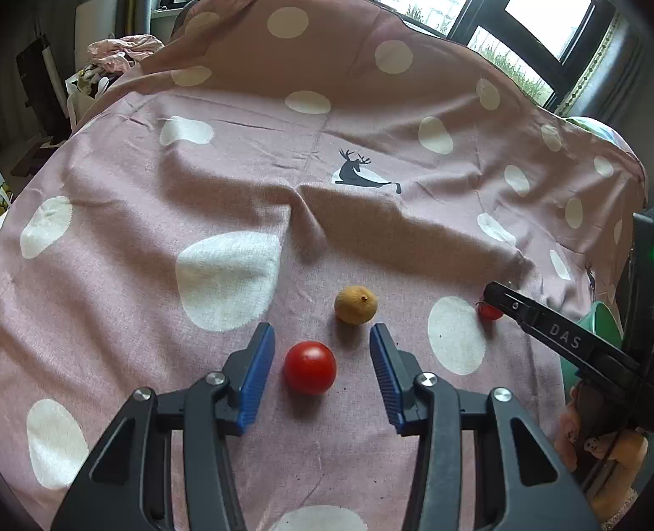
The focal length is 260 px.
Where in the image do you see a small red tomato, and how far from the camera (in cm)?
[489, 312], 19.7 cm

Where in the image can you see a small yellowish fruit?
[356,304]

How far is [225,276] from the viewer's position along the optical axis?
0.136 meters

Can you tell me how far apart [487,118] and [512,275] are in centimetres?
33.0

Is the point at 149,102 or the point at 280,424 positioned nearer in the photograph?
the point at 280,424

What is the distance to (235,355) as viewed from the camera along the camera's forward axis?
9.3 centimetres

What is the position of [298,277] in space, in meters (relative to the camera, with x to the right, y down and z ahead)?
(-0.019, 0.008, 0.172)

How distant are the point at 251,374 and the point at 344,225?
137mm

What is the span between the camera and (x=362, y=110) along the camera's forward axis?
1.083ft

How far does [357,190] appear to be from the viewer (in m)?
0.193

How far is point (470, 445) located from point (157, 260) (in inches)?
10.07

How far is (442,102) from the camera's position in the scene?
34.0 cm

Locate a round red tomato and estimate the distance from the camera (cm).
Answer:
[310, 367], 12.6 cm

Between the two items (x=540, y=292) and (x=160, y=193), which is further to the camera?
(x=540, y=292)

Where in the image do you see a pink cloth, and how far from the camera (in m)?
(158,192), 0.174 m

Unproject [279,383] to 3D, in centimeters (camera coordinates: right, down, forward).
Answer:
(-2.7, 6.7, 13.4)

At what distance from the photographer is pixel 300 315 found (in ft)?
0.528

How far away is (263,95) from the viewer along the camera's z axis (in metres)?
0.306

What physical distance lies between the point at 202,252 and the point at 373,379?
13.2 cm

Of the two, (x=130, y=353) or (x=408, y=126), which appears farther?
(x=408, y=126)

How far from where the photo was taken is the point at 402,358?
0.088 metres
